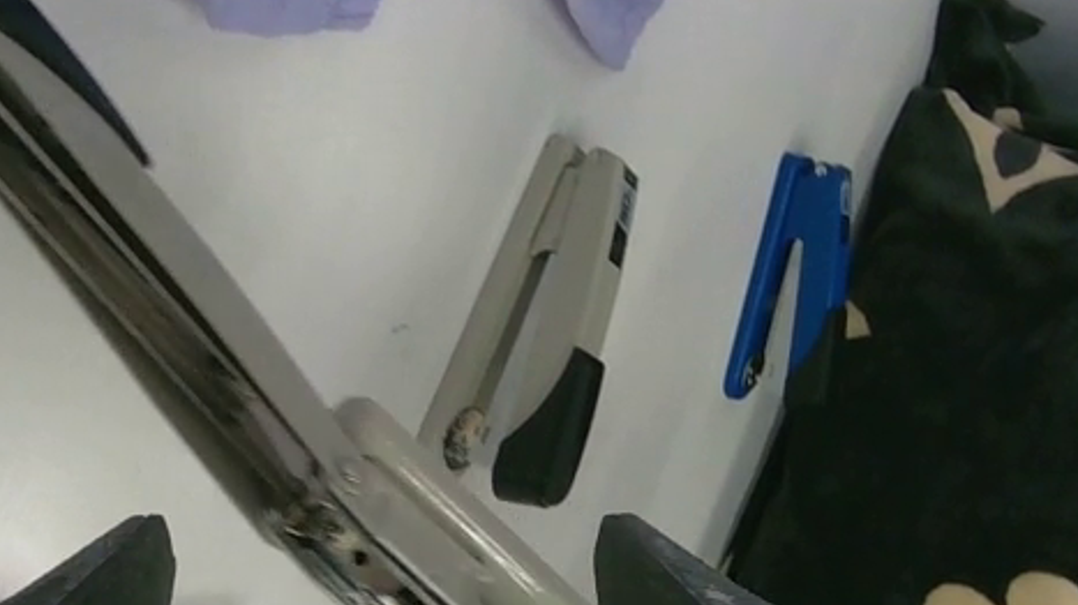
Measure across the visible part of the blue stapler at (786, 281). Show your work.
Actual size ≈ 5.3 cm
Edge pixels: (751, 272), (842, 296)
Size in the image = sqrt((842 - 751)^2 + (296 - 272)^2) = 94 px
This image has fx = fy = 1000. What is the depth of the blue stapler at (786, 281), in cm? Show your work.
Distance from the camera = focal length * actual size / size in the image = 1000 * 5.3 / 94 = 56.4 cm
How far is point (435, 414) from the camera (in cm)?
41.3
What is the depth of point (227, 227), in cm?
31.1
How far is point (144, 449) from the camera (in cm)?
31.5
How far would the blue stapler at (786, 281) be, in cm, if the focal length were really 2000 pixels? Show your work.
Distance from the camera = focal length * actual size / size in the image = 2000 * 5.3 / 94 = 112.8 cm
